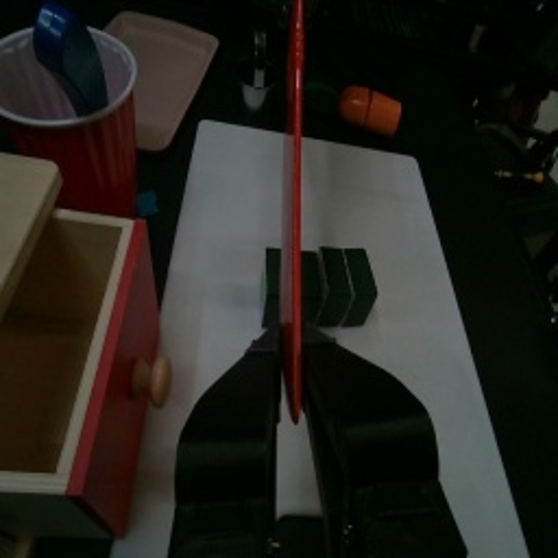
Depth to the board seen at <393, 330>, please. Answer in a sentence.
Looking through the camera, the board seen at <393, 330> is about 12 inches away.
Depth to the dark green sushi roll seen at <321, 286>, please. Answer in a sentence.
Looking through the camera, the dark green sushi roll seen at <321, 286> is about 10 inches away.
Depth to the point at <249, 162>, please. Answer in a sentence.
Looking through the camera, the point at <249, 162> is about 15 inches away.
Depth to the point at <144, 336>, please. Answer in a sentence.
Looking through the camera, the point at <144, 336> is about 9 inches away.
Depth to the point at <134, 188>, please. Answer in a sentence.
Looking through the camera, the point at <134, 188> is about 12 inches away.
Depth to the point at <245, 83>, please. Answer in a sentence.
Looking through the camera, the point at <245, 83> is about 17 inches away.
